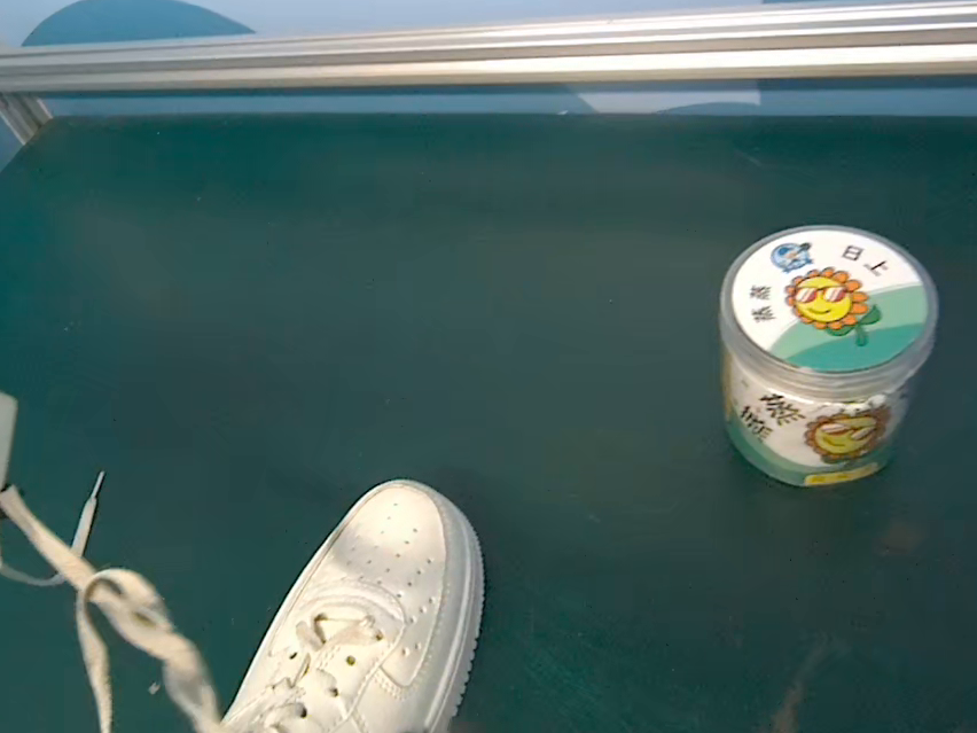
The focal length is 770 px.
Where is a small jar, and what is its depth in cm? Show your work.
Pixel: (829, 307)
Endpoints: (828, 226), (828, 484)
Size in pixels = 484 - 226 = 258 px
True size ≈ 11.3 cm
Distance = focal length × true size / size in pixels = 770 × 11.3 / 258 = 33.7 cm
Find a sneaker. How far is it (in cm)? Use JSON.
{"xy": [362, 661], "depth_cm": 31.2}
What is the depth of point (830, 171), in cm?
49.8
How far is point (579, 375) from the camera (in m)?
0.45
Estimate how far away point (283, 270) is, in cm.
59.3
